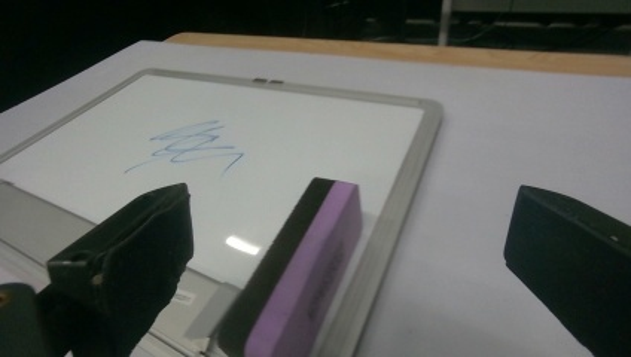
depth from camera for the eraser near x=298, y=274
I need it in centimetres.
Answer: 15.4
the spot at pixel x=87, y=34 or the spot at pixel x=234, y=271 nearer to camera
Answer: spot at pixel x=234, y=271
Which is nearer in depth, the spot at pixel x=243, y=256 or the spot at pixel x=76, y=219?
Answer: spot at pixel x=243, y=256
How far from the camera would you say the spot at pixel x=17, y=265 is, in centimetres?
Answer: 25.1
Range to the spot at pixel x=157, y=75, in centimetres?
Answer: 47.8
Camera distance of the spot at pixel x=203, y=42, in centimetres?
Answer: 61.5
